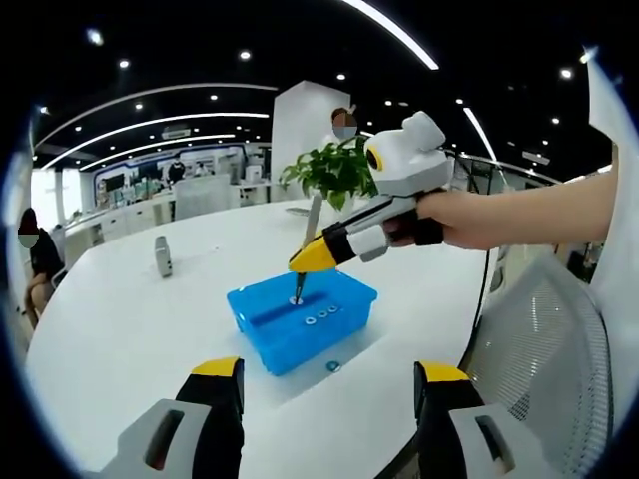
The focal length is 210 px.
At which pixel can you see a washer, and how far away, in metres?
[332,366], 0.223 metres

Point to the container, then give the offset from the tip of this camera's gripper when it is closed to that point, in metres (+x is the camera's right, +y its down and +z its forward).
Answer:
(264, 334), offset (-0.093, 0.042, 0.144)

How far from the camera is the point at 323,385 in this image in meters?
0.20

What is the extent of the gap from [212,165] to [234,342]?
5121 mm

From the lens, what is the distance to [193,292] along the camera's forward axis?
332 millimetres

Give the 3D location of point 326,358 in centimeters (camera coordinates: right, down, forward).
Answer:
(-0.5, 12.0, 23.5)

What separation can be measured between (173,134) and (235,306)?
5316 millimetres

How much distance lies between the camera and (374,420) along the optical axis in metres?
0.16

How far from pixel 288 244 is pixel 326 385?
425mm

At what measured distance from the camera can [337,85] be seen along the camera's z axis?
8.344 feet

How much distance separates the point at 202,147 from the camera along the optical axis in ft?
12.18

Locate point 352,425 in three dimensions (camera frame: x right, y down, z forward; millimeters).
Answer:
(21, 158, 154)

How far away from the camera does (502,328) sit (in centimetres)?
22.5

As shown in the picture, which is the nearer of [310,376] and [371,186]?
[310,376]

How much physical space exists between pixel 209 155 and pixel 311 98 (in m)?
3.05

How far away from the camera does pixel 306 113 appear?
91.30 inches

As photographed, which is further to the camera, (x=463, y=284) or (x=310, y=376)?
(x=463, y=284)

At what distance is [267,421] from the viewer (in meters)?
0.15

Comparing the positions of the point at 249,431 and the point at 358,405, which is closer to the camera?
the point at 249,431
